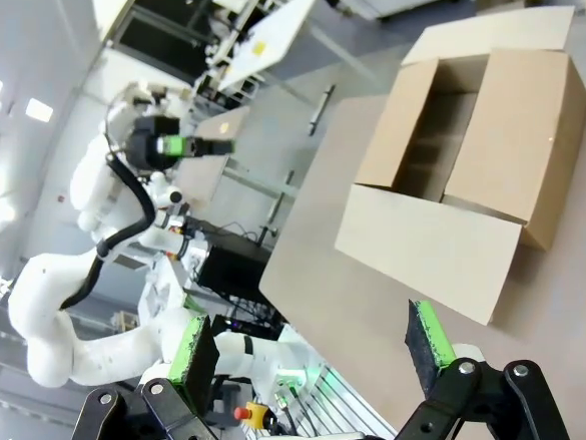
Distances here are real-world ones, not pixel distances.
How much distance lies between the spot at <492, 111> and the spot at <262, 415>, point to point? The distance is about 98 cm.
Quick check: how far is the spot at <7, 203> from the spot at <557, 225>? approx 532 cm
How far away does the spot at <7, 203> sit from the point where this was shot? Around 375 cm.
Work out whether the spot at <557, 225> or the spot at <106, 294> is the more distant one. I think the spot at <106, 294>.
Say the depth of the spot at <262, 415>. 97 cm, roughly.
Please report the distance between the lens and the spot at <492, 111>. 41 cm or so.
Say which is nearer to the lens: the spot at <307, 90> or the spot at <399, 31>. I'd say the spot at <399, 31>.
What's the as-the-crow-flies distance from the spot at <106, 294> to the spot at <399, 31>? I'd say 585 cm.
